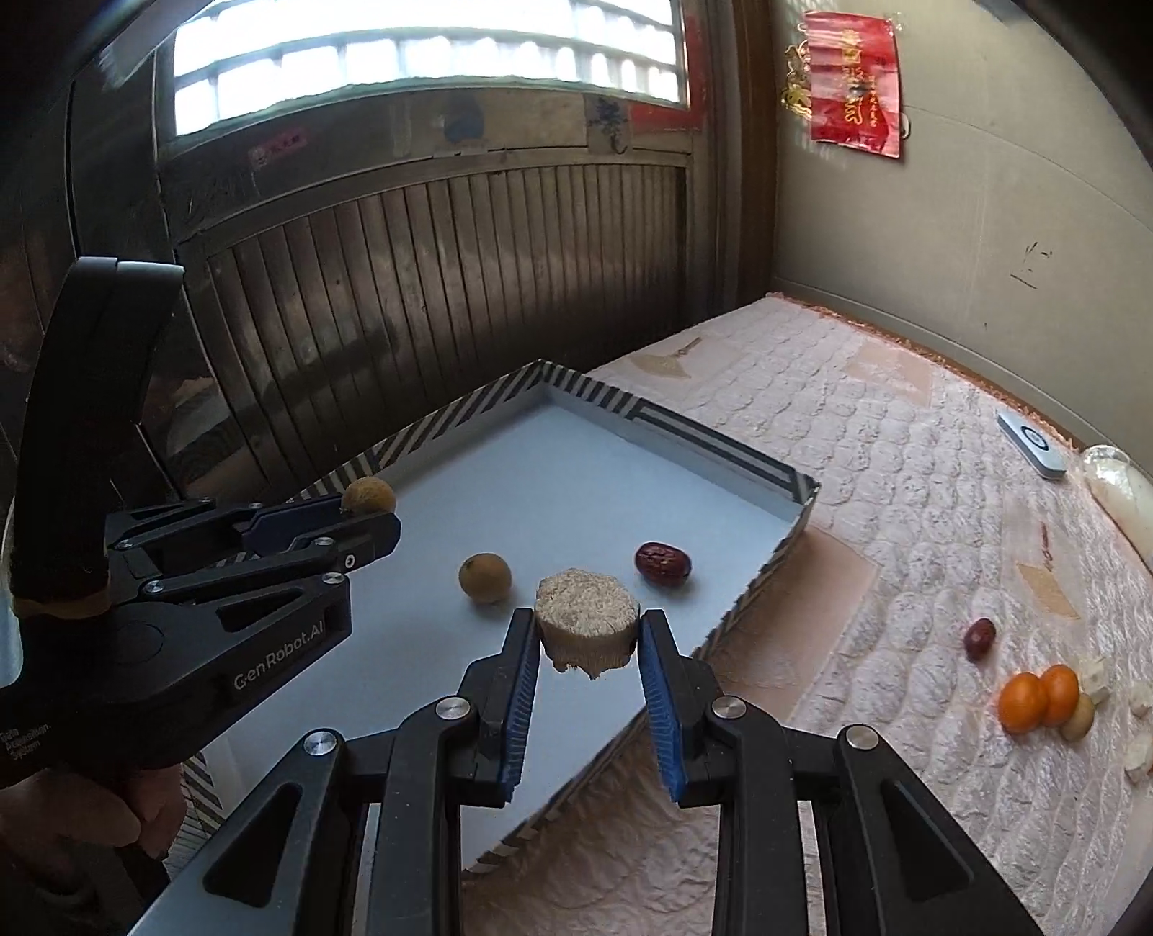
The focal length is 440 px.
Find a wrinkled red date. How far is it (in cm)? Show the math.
Location: (662, 564)
Endpoints: (634, 558), (690, 570)
Apparent size = sqrt((690 - 634)^2 + (570 - 558)^2) = 57 px
Actual size ≈ 2.8 cm
Depth = focal length * actual size / apparent size = 440 * 2.8 / 57 = 21.6 cm
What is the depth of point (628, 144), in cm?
39.7
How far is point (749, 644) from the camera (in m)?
0.189
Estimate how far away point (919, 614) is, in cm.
18.5
